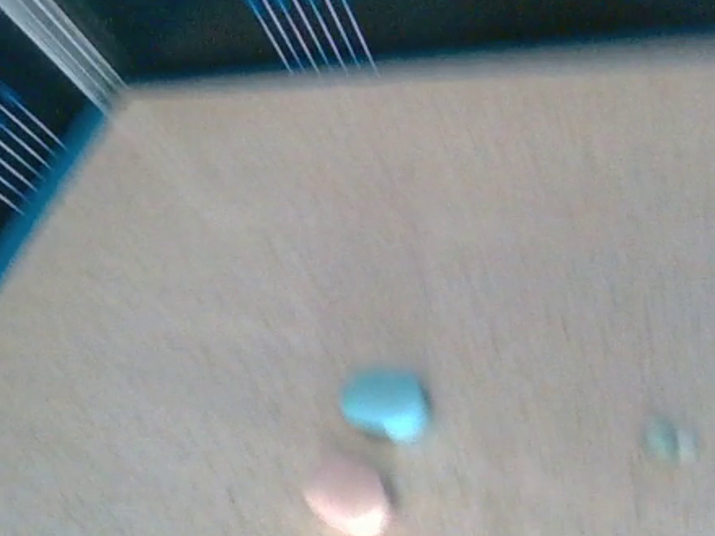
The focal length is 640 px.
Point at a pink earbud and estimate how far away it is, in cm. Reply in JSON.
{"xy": [350, 499], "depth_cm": 39.3}
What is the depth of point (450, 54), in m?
0.606
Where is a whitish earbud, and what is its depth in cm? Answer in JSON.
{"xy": [663, 440], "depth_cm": 35.3}
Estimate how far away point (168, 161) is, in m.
0.720
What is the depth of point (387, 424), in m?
0.408
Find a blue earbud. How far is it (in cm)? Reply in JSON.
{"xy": [385, 402], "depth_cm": 41.4}
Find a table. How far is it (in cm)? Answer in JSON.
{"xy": [593, 233], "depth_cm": 43.6}
